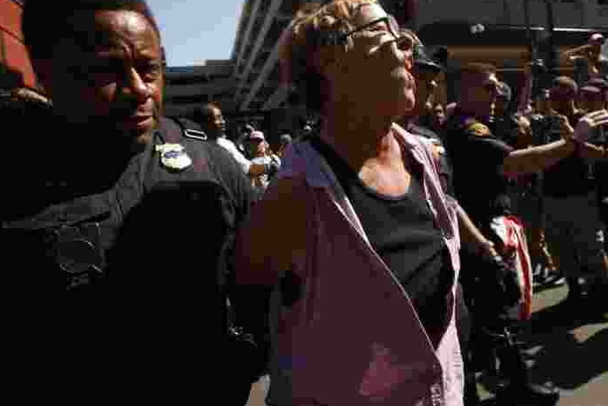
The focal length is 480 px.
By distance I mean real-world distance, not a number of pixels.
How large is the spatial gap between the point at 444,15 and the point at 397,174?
58.0ft

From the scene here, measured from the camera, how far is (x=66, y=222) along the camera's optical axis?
43.2 inches

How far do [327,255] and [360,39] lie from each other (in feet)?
2.39

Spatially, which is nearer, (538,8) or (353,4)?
(353,4)

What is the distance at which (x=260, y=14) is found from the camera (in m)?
51.2

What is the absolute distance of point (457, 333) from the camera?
1724mm

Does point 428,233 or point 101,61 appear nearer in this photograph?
point 101,61

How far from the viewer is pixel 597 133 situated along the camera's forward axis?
2210 mm

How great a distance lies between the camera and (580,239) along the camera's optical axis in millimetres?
4717

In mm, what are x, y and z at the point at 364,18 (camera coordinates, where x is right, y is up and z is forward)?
(205, 625, 1571)

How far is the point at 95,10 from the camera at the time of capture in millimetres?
1143

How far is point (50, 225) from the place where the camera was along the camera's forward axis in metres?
1.08

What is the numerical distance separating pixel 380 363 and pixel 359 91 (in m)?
0.85

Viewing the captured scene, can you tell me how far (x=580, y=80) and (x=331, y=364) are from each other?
4.74 meters

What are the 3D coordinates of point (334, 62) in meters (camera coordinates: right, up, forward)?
(0.11, 0.47, 1.59)

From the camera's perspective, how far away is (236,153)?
5167mm

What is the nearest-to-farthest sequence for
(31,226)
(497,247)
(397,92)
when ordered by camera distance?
(31,226) → (397,92) → (497,247)

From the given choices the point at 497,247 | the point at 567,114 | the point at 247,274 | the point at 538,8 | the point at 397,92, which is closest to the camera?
the point at 247,274

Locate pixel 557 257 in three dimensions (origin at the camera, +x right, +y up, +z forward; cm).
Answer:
(276, -60, 496)

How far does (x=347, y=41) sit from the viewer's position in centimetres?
156

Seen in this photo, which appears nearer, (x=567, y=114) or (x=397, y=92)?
(x=397, y=92)

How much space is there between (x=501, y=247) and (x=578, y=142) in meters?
0.74

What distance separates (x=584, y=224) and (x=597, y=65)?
67.0 inches
